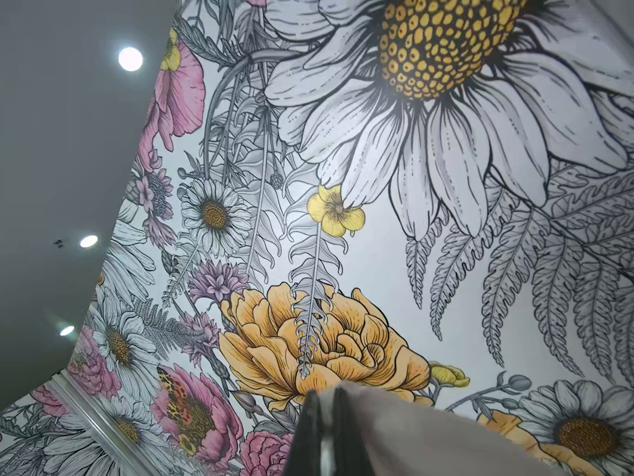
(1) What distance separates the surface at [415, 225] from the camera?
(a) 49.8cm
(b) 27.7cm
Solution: b
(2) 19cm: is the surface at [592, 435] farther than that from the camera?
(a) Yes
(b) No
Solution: a
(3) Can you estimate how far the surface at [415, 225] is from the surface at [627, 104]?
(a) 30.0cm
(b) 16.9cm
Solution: b
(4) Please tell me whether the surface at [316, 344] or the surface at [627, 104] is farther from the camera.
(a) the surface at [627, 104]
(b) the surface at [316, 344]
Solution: b
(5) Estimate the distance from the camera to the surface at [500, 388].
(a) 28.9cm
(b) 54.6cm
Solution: a
